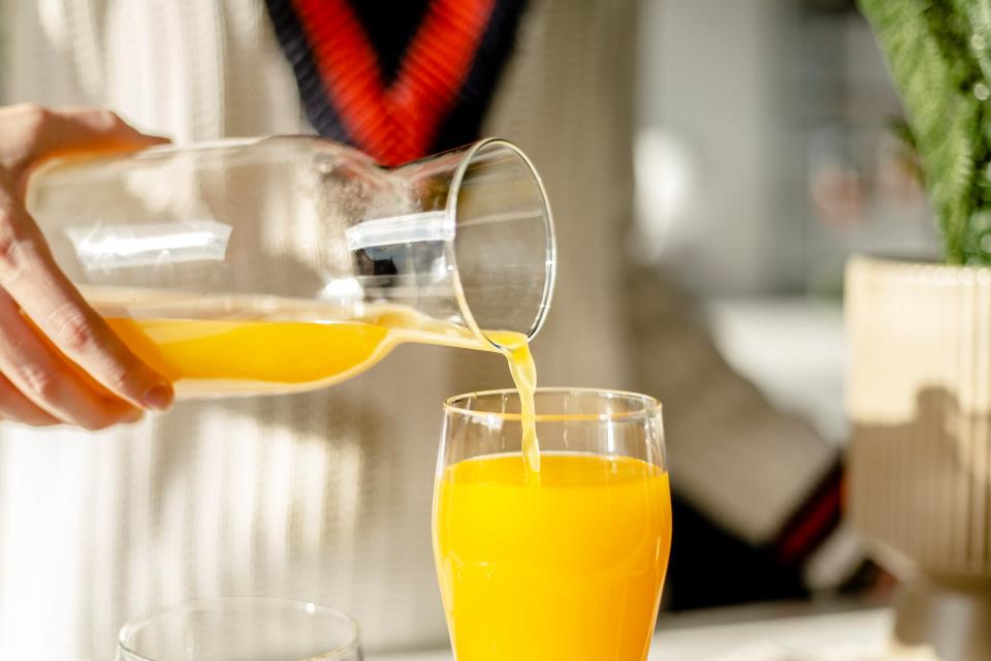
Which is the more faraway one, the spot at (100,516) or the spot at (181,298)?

spot at (100,516)

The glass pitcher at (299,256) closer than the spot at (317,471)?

yes

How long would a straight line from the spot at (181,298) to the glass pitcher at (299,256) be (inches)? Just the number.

2.4

